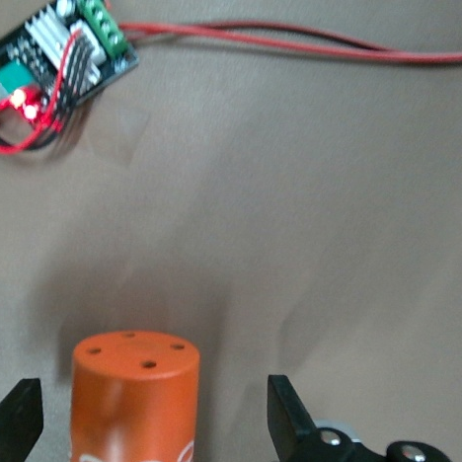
Operator: what sideways move puts the gripper in line with the small circuit board at (53, 65)? I need it in mm. No need to be exact. Answer in JSON. Positive means right.
Robot: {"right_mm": -37}
Operator: What's the z-distance of the small circuit board at (53, 65) from the camera? I need it in mm. No need to be exact. Answer in JSON.
Robot: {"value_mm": 140}
